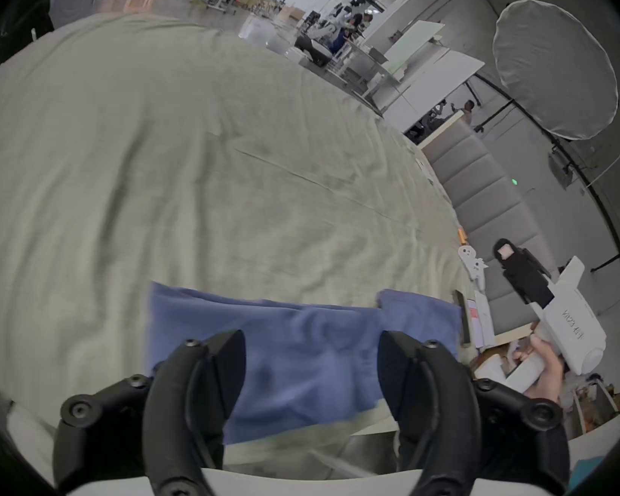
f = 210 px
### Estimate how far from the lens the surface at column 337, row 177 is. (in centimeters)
40.9

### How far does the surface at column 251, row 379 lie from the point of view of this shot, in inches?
6.6

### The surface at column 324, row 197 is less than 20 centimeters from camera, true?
No.

